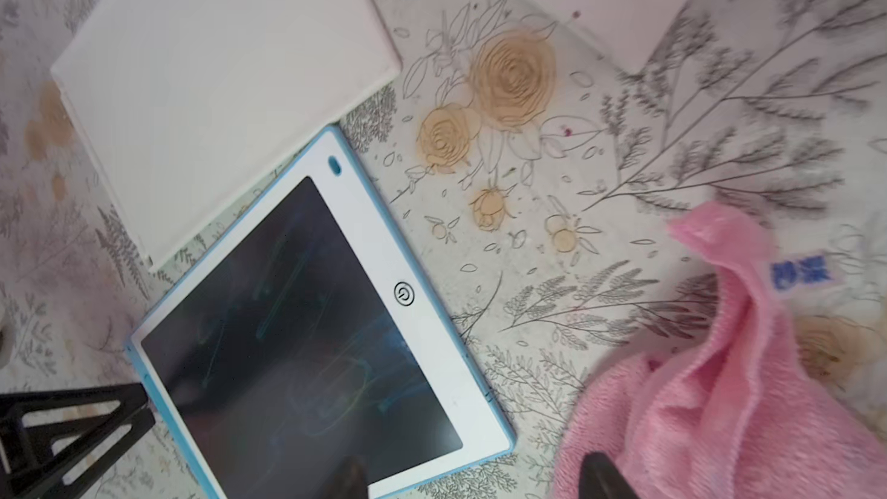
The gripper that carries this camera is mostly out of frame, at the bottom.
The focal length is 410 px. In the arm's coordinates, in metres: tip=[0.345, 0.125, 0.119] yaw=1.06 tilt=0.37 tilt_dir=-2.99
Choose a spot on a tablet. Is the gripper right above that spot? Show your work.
Tablet: pixel (301, 346)
Going straight down, the gripper lands at: (525, 324)
Gap right in the image ≈ -0.133 m
Gap up in the image ≈ -0.027 m
Image right, in the arm's axes = (cos(yaw), sin(yaw)) = (cos(1.06), sin(1.06)) = (0.489, 0.872)
Image up, in the arm's axes = (-sin(yaw), cos(yaw)) = (-0.872, 0.489)
Move = gap right × image right + gap up × image up = -0.133 × (0.489, 0.872) + (-0.027) × (-0.872, 0.489) = (-0.041, -0.129) m
Goal = tip + move = (0.345, 0.125) + (-0.041, -0.129) = (0.304, -0.004) m
Distance to move = √((-0.041)² + (-0.129)²) = 0.135 m
Lined up (within 0.02 m)? 0.135 ≥ 0.02, so no
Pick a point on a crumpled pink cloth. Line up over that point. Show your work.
Crumpled pink cloth: pixel (747, 427)
Going straight down, the gripper lands at: (525, 324)
Gap right in the image ≈ 0.086 m
Gap up in the image ≈ -0.018 m
Image right, in the arm's axes = (cos(yaw), sin(yaw)) = (cos(1.06), sin(1.06)) = (0.489, 0.872)
Image up, in the arm's axes = (-sin(yaw), cos(yaw)) = (-0.872, 0.489)
Move = gap right × image right + gap up × image up = 0.086 × (0.489, 0.872) + (-0.018) × (-0.872, 0.489) = (0.058, 0.066) m
Goal = tip + move = (0.345, 0.125) + (0.058, 0.066) = (0.403, 0.191) m
Distance to move = √(0.058² + 0.066²) = 0.088 m
Already lined up (within 0.02 m)? 0.088 ≥ 0.02, so no
